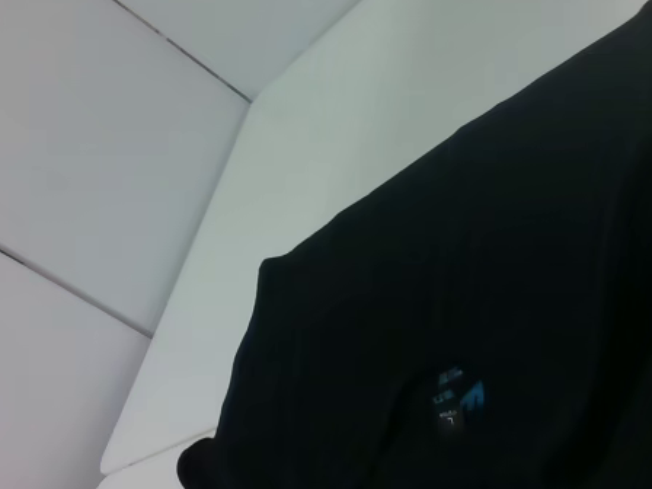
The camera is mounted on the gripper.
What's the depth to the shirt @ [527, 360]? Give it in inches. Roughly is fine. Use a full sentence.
The range from the camera to the shirt @ [527, 360] is 18 inches.
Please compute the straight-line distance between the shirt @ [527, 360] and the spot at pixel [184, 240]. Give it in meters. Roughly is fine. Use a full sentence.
The shirt @ [527, 360] and the spot at pixel [184, 240] sit about 0.68 meters from each other.
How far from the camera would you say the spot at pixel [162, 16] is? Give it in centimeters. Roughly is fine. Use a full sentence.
From the lens, the spot at pixel [162, 16] is about 114 centimeters away.
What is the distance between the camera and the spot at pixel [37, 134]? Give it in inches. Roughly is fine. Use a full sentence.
Along the camera's viewing axis, the spot at pixel [37, 134] is 40 inches out.
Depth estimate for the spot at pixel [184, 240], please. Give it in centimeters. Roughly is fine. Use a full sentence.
The distance between the lens and the spot at pixel [184, 240] is 108 centimeters.
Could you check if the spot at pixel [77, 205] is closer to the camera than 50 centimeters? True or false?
false
